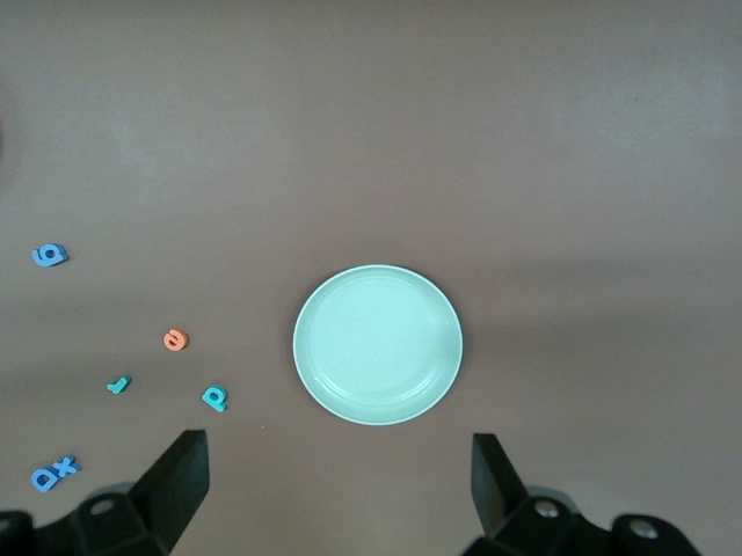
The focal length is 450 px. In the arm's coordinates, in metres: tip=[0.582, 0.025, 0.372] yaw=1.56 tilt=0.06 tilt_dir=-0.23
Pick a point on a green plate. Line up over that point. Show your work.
Green plate: at (377, 345)
Going straight down, the gripper lands at: (365, 276)
Error right in the image ≈ 0.014 m
Error up in the image ≈ -0.087 m
Image right, in the arm's axes = (cos(yaw), sin(yaw)) = (cos(1.56), sin(1.56)) = (0.011, 1.000)
Image up, in the arm's axes = (-sin(yaw), cos(yaw)) = (-1.000, 0.011)
Move = error right * image right + error up * image up = 0.014 * (0.011, 1.000) + (-0.087) * (-1.000, 0.011) = (0.087, 0.013) m
Goal = tip + move = (0.582, 0.025) + (0.087, 0.013) = (0.669, 0.038) m
Distance to move = sqrt(0.087^2 + 0.013^2) = 0.088 m
Lined up to begin with (within 0.02 m)? 0.088 >= 0.02, so no
